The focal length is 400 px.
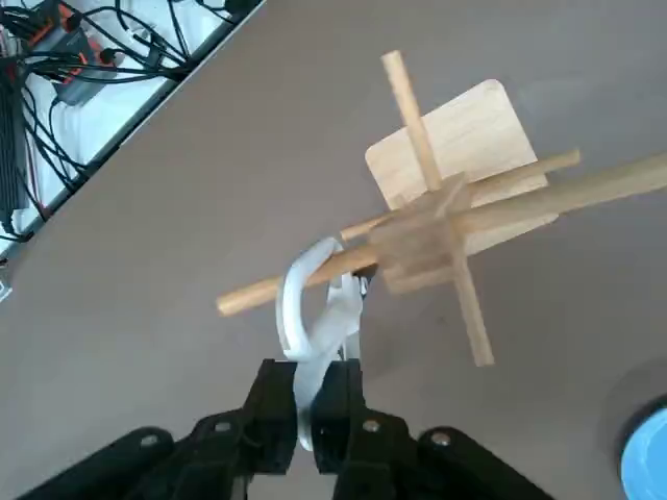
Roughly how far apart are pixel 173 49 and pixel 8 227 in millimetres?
474

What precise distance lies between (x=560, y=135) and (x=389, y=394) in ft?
1.206

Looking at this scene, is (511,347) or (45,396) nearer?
(511,347)

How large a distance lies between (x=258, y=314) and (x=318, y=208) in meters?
0.181

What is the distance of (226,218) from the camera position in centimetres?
55.8

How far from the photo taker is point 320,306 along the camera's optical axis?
1.782 ft

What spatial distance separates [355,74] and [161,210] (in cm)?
34.3

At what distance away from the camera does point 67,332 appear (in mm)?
729

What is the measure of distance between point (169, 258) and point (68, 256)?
0.219 meters

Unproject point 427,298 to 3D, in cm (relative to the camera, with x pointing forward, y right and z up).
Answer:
(48.8, 11.0, -5.3)

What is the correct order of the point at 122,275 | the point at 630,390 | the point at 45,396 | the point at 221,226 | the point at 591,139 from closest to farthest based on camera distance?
the point at 591,139
the point at 630,390
the point at 221,226
the point at 122,275
the point at 45,396

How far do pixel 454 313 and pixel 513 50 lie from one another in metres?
0.288

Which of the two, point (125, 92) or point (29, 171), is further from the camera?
point (29, 171)

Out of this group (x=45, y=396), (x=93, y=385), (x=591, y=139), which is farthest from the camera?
(x=45, y=396)

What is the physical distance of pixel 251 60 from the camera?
0.493 metres

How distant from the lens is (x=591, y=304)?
0.428m

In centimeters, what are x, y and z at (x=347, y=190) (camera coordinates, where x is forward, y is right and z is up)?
(49.1, 1.3, 7.8)

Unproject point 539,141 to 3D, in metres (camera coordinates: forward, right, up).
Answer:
(0.409, 0.207, 0.116)

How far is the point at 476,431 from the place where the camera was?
19.90 inches

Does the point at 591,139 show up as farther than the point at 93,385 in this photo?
No

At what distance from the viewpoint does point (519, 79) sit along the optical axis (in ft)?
1.320

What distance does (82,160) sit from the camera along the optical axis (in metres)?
0.636

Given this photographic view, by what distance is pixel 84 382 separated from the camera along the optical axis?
744 mm
